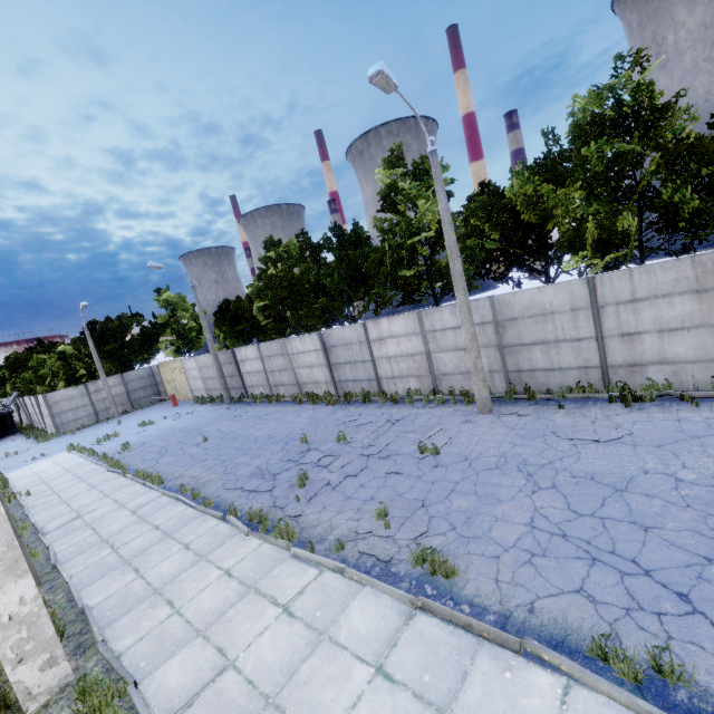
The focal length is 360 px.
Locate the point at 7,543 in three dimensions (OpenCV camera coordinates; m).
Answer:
(-5.12, 2.74, 5.23)

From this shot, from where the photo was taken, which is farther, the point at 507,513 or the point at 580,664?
the point at 507,513

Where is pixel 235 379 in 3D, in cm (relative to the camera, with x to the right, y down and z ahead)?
(-872, 165, 2572)

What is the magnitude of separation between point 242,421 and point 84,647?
1348 centimetres

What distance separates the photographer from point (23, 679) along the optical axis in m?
5.23

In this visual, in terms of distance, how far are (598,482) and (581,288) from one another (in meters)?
6.20

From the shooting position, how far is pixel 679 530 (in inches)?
219

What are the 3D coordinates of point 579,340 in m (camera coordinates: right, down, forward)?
(7.04, -0.51, 11.29)

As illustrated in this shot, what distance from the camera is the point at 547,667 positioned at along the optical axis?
4.16 metres

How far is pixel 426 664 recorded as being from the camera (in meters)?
4.53

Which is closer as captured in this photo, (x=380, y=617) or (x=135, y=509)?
(x=380, y=617)

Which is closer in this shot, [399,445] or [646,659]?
[646,659]

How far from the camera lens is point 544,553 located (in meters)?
5.76

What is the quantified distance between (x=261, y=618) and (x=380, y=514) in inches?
115

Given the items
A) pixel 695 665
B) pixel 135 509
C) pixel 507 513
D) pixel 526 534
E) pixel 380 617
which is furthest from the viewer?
pixel 135 509

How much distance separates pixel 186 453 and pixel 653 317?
709 inches

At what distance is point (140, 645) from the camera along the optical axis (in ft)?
19.6

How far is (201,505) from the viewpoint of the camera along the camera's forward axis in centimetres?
1056

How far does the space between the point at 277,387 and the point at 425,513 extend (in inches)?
659

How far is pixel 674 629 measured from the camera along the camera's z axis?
13.8 feet

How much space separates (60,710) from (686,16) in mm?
88210

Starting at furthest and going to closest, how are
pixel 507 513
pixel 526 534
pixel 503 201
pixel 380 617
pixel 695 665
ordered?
pixel 503 201 → pixel 507 513 → pixel 526 534 → pixel 380 617 → pixel 695 665

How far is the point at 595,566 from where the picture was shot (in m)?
5.32
